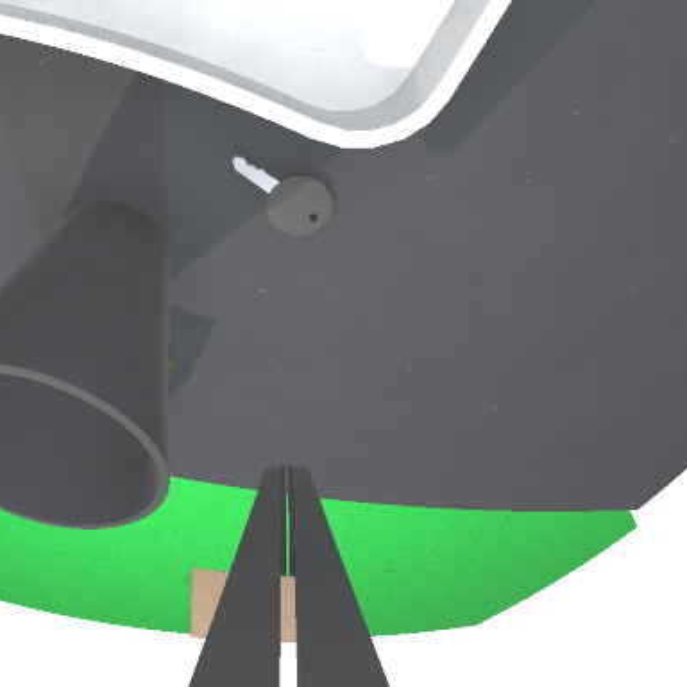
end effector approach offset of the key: 75 millimetres.
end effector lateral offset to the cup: Left by 51 millimetres.
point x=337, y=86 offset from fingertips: Right by 19 millimetres, up by 124 millimetres and forward by 57 millimetres.
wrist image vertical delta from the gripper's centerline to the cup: Up by 46 millimetres.
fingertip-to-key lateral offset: Right by 2 millimetres.
